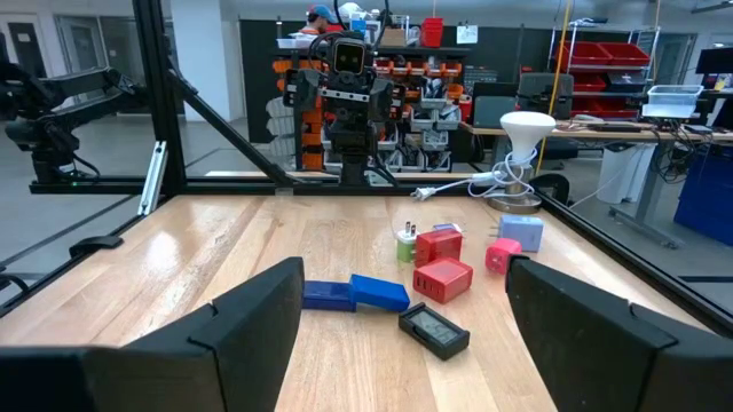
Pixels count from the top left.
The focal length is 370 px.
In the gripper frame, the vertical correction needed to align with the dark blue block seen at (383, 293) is 6 in down.
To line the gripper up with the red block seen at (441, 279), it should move 3 in to the right and 6 in down.
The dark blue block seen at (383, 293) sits 11 in from the gripper's fingertips.
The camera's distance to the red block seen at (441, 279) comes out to 16 in.
